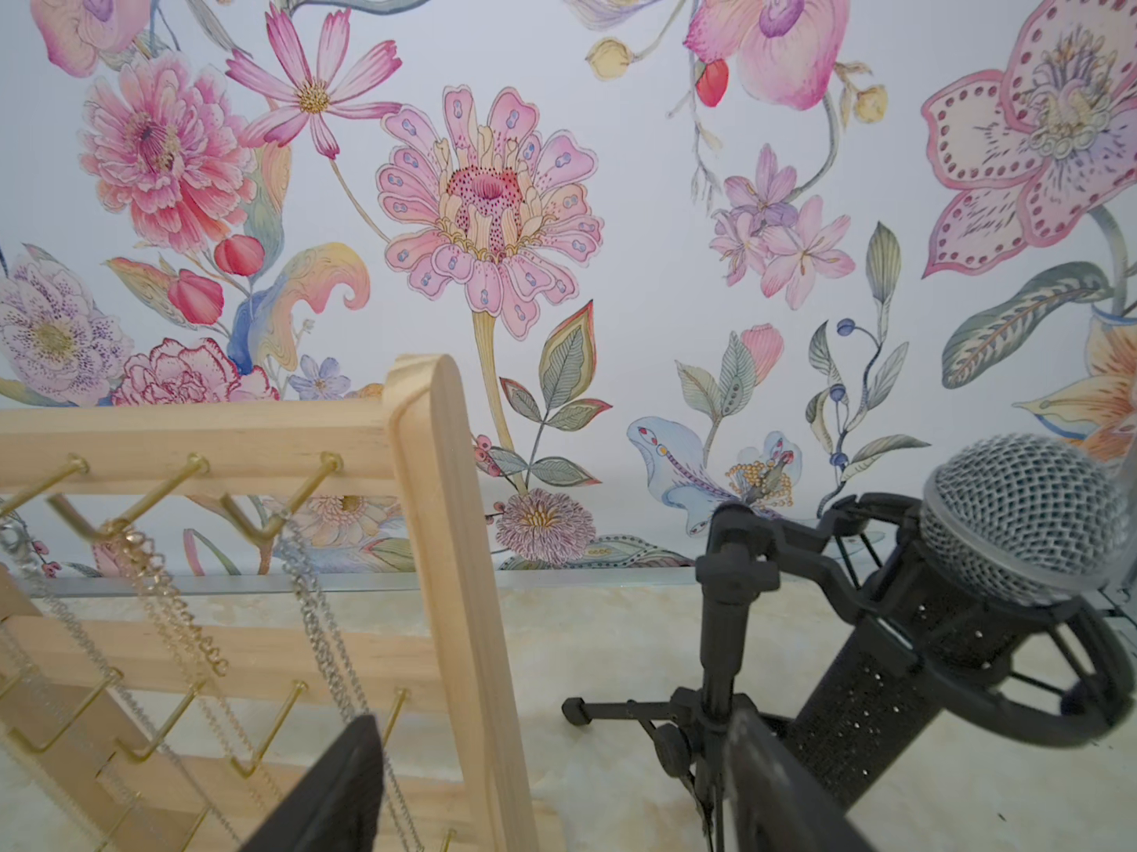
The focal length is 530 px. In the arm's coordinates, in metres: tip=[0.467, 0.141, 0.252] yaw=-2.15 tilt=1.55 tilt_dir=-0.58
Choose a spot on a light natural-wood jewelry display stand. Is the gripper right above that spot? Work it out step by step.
Light natural-wood jewelry display stand: at (400, 438)
Spot straight below the gripper: below the picture
Offset right in the picture ≈ -0.033 m
Offset up in the picture ≈ 0.051 m
Picture right, in the arm's axes = (cos(yaw), sin(yaw)) = (cos(-2.15), sin(-2.15)) = (-0.547, -0.837)
Picture up, in the arm's axes = (-sin(yaw), cos(yaw)) = (0.837, -0.547)
Move = offset right * picture right + offset up * picture up = -0.033 * (-0.547, -0.837) + 0.051 * (0.837, -0.547) = (0.061, 0.000) m
Goal = tip + move = (0.467, 0.141) + (0.061, 0.000) = (0.528, 0.141) m
Length of the move = sqrt(0.061^2 + 0.000^2) = 0.061 m
Lined up (within 0.02 m)? 0.061 >= 0.02, so no
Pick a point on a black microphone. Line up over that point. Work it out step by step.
Black microphone: at (1016, 530)
Spot straight below the gripper: below the picture
Offset right in the picture ≈ 0.149 m
Offset up in the picture ≈ 0.081 m
Picture right, in the arm's axes = (cos(yaw), sin(yaw)) = (cos(-2.15), sin(-2.15)) = (-0.547, -0.837)
Picture up, in the arm's axes = (-sin(yaw), cos(yaw)) = (0.837, -0.547)
Move = offset right * picture right + offset up * picture up = 0.149 * (-0.547, -0.837) + 0.081 * (0.837, -0.547) = (-0.014, -0.169) m
Goal = tip + move = (0.467, 0.141) + (-0.014, -0.169) = (0.453, -0.028) m
Length of the move = sqrt((-0.014)^2 + (-0.169)^2) = 0.170 m
Already lined up (within 0.02 m)? 0.170 >= 0.02, so no
